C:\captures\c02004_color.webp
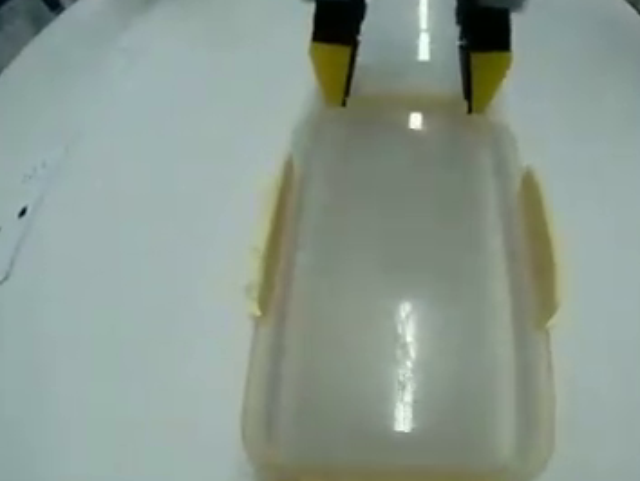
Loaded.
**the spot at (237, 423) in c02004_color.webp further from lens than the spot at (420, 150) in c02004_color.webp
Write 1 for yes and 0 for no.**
0

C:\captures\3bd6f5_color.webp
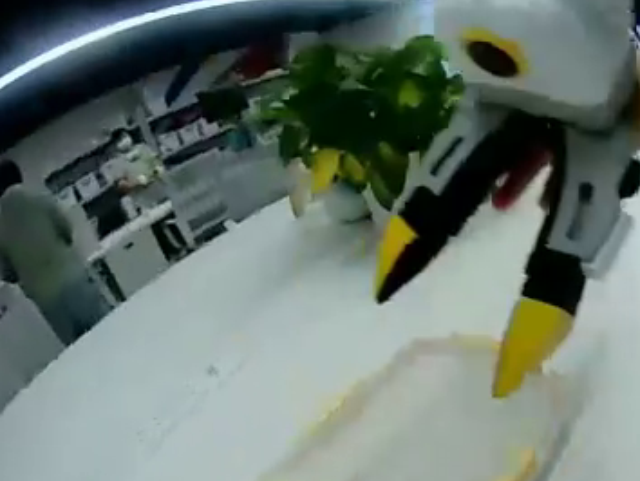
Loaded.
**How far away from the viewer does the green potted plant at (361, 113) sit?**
49.1 cm

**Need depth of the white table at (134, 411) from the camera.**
42.1 cm

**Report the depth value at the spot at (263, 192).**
287.2 cm

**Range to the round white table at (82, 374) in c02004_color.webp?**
15.4 cm

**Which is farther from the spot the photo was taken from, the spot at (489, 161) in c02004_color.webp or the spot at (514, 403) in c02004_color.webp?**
the spot at (489, 161) in c02004_color.webp

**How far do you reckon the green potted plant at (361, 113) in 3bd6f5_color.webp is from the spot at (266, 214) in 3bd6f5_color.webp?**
66.4 cm

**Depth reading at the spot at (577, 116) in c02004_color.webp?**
19.4 cm

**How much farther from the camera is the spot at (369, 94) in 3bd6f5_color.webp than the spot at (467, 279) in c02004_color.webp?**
34.4 cm

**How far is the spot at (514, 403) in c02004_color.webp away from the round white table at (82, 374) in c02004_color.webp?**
19.5 cm

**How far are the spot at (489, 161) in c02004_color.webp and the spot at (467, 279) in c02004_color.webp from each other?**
6.9 cm

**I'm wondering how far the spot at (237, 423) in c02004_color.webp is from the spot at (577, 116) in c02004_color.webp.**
25.3 cm

